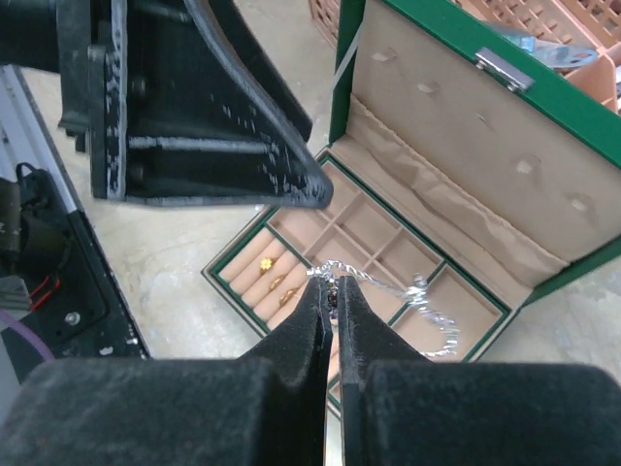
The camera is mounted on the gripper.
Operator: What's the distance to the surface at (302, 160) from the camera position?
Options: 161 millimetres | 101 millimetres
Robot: 161 millimetres
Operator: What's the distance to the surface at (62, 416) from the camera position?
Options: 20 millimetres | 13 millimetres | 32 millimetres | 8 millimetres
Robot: 32 millimetres
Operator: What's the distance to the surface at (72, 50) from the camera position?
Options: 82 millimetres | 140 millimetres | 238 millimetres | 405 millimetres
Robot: 140 millimetres
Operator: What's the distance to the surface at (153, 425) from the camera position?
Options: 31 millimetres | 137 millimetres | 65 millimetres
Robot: 31 millimetres
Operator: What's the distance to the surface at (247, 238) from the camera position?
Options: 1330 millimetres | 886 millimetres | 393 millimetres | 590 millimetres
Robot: 393 millimetres
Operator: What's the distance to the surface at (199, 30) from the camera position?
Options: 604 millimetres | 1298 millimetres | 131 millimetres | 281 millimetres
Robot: 131 millimetres
